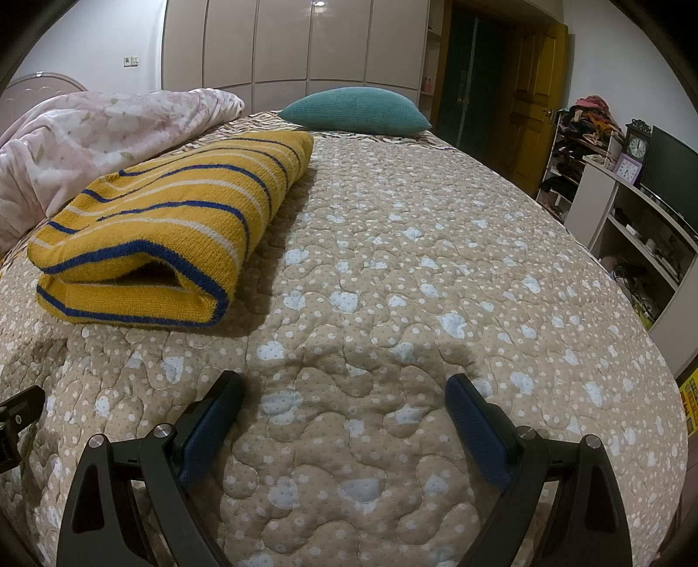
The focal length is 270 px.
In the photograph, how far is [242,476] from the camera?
7.8 cm

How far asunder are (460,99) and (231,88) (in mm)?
2543

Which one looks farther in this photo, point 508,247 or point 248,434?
point 508,247

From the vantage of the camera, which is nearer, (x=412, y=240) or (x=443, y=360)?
(x=443, y=360)

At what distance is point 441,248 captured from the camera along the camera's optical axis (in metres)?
0.196

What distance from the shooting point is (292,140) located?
0.233 meters

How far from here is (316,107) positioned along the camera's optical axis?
630 mm

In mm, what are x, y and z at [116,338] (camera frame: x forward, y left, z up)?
(117, 138, -24)

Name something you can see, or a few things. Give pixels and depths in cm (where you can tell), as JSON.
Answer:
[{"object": "yellow door", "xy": [532, 109], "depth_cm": 172.2}, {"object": "teal pillow", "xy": [358, 109], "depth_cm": 62.3}, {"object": "dark screen", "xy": [670, 173]}]

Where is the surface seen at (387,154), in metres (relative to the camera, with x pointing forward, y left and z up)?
(0.424, -0.076, 0.255)

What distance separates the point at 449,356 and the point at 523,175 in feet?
9.982

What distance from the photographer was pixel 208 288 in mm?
98

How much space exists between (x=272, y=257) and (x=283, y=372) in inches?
3.46

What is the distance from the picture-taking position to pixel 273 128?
77.6cm

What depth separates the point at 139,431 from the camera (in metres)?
0.081

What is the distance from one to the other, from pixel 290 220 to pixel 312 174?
13.5 cm

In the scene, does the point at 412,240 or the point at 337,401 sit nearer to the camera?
the point at 337,401

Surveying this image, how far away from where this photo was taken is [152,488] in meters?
0.040
